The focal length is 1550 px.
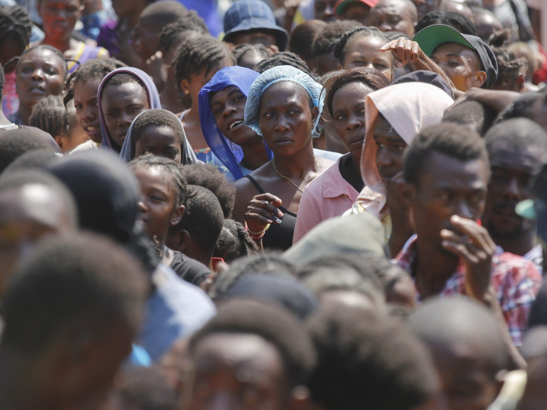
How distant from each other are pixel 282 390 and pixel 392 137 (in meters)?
3.60

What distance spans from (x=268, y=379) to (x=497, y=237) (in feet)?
10.2

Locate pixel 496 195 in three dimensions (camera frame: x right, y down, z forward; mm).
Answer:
(907, -40, 6310)

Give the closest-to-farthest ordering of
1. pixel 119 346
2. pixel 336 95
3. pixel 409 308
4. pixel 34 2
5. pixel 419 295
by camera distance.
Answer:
1. pixel 119 346
2. pixel 409 308
3. pixel 419 295
4. pixel 336 95
5. pixel 34 2

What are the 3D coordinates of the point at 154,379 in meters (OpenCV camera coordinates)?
(-0.32, 0.47, 4.17)

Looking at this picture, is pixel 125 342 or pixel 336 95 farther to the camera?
pixel 336 95

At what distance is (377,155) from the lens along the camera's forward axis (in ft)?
24.0

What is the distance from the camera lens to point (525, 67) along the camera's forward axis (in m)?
12.0

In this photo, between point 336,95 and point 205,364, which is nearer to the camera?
point 205,364

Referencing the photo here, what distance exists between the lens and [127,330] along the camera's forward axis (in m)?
3.62

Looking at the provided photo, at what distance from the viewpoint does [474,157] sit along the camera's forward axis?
5860 millimetres

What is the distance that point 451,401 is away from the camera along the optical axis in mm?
4309

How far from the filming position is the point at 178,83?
40.3 ft

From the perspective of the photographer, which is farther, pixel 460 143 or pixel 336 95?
pixel 336 95

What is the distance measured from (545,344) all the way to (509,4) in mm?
12670

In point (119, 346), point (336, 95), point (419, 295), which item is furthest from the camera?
point (336, 95)

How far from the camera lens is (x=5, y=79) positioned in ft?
43.1

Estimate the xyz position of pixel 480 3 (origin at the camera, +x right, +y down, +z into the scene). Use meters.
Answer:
(2.25, -2.19, 16.85)

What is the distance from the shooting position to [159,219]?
7.13 metres

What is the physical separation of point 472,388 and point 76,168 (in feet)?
4.57

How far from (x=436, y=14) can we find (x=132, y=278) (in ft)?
29.5

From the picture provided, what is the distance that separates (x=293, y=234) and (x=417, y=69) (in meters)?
1.31

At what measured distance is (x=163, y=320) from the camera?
16.0 feet
